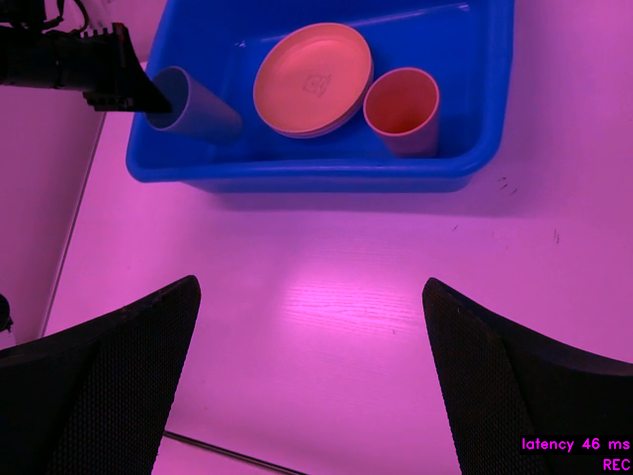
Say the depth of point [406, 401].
about 48.2 cm
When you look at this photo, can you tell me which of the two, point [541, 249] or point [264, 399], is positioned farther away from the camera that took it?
point [264, 399]
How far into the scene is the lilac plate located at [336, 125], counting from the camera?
about 57.6 cm
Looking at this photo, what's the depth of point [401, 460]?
about 46.6 cm
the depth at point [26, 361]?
about 6.8 cm
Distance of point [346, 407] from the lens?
about 50.6 cm
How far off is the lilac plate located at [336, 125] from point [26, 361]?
about 54.5 cm
